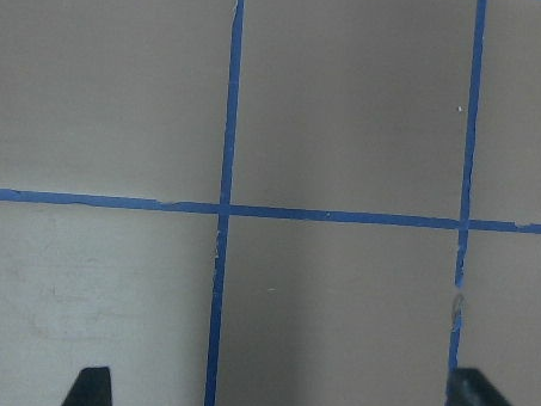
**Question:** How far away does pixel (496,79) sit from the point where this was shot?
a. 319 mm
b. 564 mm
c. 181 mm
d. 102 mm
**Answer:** b

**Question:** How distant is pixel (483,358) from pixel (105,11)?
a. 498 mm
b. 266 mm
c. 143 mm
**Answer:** a

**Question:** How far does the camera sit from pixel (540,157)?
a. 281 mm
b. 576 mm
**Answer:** b

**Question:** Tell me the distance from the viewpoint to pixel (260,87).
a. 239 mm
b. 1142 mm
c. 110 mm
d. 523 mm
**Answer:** d

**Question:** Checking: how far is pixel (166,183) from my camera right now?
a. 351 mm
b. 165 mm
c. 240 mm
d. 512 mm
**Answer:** d

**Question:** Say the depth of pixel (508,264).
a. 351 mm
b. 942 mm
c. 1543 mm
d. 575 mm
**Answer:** d

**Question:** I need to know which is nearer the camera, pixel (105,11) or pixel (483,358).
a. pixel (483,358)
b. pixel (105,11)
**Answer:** b

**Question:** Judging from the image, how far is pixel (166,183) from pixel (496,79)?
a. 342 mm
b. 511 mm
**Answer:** a

